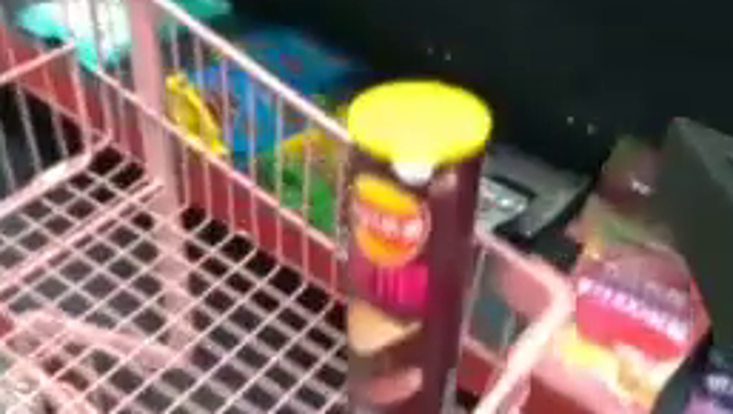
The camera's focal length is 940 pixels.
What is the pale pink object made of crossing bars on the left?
A wire basket or cart

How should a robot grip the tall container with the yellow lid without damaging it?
Grip it gently around its sides so the tube isn't crushed.

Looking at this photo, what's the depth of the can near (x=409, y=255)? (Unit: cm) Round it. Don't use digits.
Forty-seven centimetres.

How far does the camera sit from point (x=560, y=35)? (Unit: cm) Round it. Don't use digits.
Ninety-three centimetres.

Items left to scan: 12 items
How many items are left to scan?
There are 12 items left to scan.

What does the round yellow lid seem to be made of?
It seems to be made of plastic.

